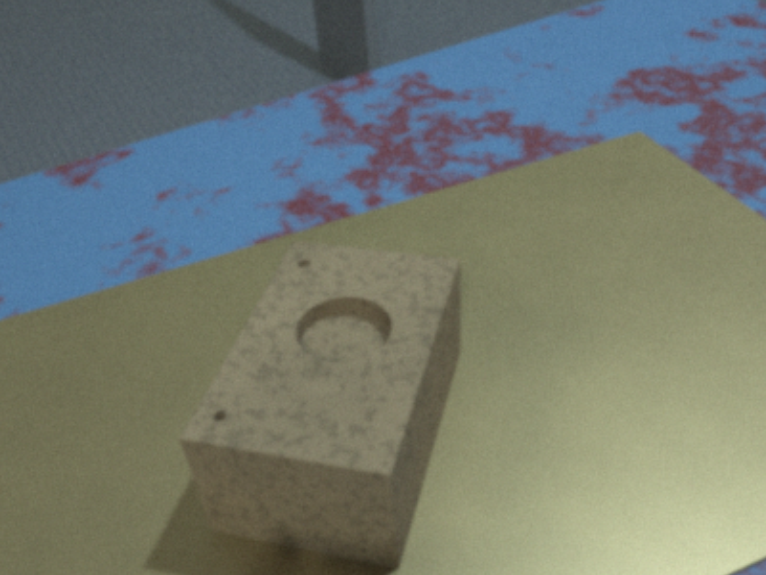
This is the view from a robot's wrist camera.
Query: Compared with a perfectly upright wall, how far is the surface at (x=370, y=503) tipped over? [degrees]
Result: Around 0 degrees
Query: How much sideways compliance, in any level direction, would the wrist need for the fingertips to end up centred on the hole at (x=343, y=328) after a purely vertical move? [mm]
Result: Around 150 mm
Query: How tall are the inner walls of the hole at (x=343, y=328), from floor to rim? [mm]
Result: Around 8 mm
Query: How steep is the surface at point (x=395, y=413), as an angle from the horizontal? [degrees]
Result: Around 0 degrees
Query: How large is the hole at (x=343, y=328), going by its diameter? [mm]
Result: Around 36 mm
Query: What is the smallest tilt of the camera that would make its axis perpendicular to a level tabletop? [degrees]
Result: Around 51 degrees
